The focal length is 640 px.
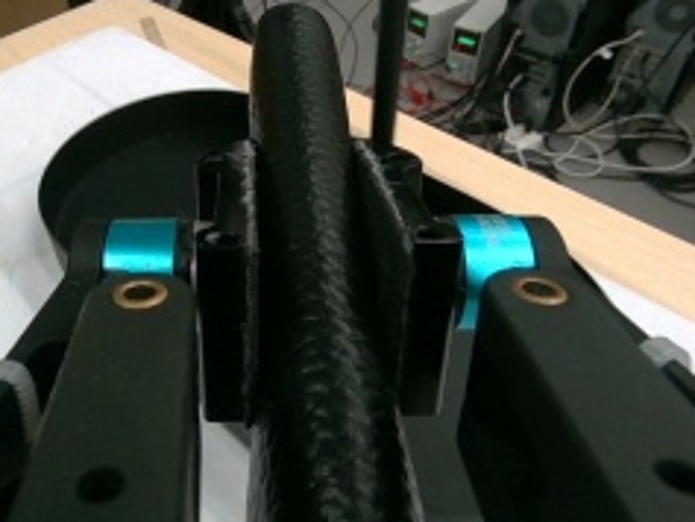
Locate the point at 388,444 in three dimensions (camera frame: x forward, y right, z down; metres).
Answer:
(0.082, 0.005, 0.023)

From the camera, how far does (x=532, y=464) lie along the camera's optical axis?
6.8cm

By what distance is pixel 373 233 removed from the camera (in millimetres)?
104

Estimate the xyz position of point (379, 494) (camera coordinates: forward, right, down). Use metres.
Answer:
(0.075, 0.003, 0.027)

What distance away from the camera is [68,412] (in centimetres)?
5.6

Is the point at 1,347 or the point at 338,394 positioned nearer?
the point at 338,394

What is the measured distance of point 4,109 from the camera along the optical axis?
40.7cm

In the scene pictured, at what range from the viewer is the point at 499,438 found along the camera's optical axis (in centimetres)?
7.6

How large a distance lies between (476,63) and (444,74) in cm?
11.0

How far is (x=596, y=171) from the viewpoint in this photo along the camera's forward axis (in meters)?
1.478

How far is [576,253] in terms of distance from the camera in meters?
0.350

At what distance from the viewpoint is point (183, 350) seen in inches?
2.58

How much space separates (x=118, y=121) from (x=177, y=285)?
0.316m

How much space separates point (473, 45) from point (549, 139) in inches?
11.77

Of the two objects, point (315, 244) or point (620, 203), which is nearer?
point (315, 244)

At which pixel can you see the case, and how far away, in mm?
(309,145), 125 mm

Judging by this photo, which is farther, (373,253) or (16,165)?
(16,165)

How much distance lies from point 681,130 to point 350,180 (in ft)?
5.488
